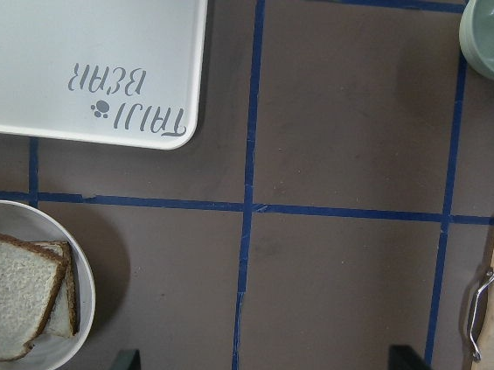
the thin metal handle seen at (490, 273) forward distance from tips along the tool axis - 32 centimetres
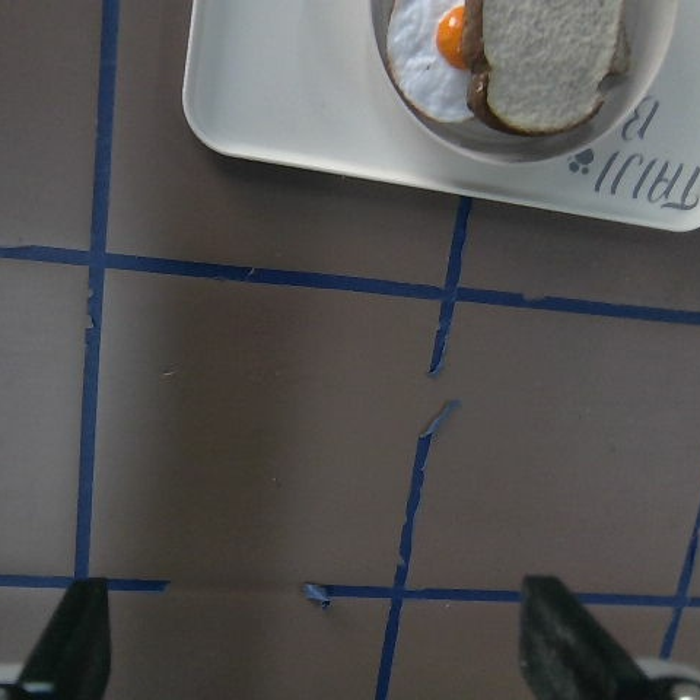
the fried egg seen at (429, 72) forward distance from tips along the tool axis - 28 centimetres
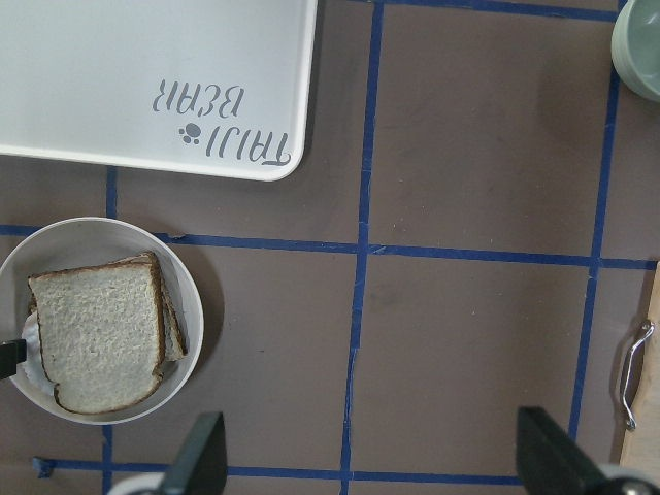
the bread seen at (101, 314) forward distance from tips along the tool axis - 28 centimetres
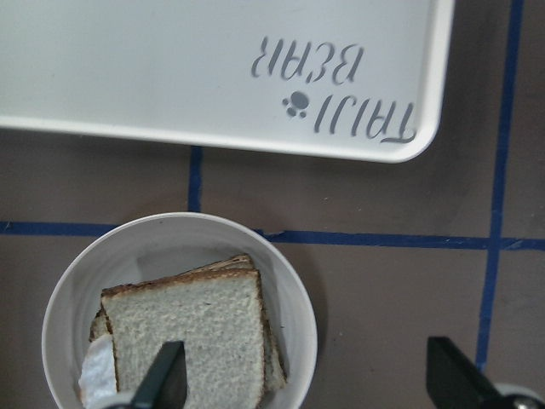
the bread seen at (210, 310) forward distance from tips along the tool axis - 12 centimetres
